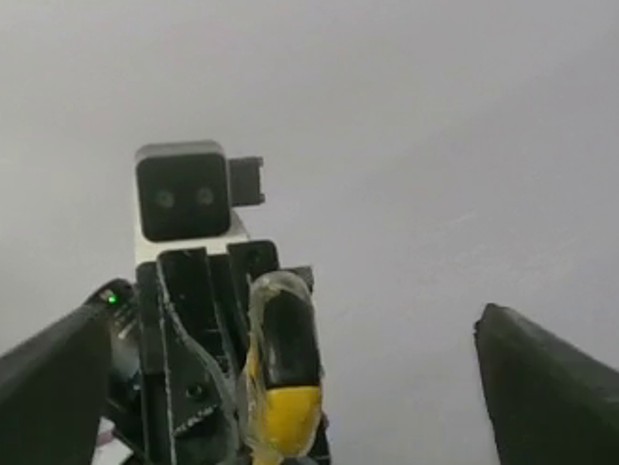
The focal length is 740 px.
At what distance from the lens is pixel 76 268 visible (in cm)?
81.1

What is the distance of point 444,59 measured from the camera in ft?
2.793

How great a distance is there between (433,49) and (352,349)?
1.197ft

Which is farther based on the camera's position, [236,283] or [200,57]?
[200,57]

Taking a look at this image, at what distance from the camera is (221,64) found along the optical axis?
2.638 ft

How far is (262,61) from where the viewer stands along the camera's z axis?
811mm

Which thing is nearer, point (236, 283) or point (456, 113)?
point (236, 283)

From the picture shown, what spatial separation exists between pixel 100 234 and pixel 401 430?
1.444 ft

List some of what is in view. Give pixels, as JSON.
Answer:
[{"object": "knife", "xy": [288, 383]}]

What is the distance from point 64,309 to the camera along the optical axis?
2.674 ft

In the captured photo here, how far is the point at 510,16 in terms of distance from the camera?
2.812ft

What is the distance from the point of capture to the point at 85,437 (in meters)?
0.129

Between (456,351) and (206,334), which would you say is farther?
(456,351)

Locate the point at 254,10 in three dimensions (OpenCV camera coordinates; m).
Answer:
(-0.060, -0.241, 0.800)

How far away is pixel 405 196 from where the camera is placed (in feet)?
2.859

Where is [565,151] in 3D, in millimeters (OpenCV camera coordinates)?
(312, -99, 901)

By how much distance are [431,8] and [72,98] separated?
16.18 inches

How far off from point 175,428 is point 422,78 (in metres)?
0.649
